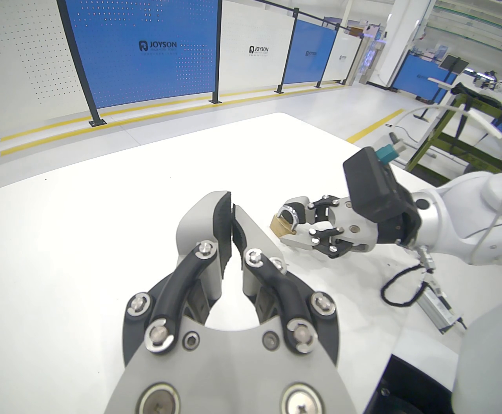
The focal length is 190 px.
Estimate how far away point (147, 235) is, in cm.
28.5
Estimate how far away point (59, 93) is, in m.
1.435
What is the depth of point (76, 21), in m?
1.232
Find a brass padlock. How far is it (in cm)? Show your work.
Location: (279, 224)
Endpoints: (276, 214), (295, 233)
Apparent size = sqrt((295 - 276)^2 + (233 - 214)^2) = 27 px
Physical size: about 4.1 cm
Distance from the camera = focal length * physical size / apparent size = 190 * 4.1 / 27 = 28.9 cm
